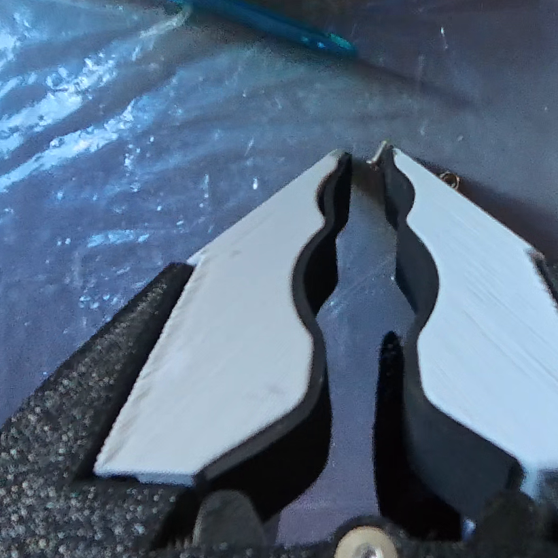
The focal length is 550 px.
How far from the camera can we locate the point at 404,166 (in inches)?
4.64

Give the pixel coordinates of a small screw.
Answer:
[379, 150]

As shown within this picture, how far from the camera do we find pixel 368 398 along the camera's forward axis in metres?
0.15

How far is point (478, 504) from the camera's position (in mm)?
72

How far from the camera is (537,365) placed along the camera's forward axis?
0.07 meters

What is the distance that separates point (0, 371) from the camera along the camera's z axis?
17.6 cm

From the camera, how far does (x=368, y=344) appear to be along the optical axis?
0.15 meters

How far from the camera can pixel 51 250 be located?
0.17m

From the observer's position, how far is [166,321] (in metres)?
0.09
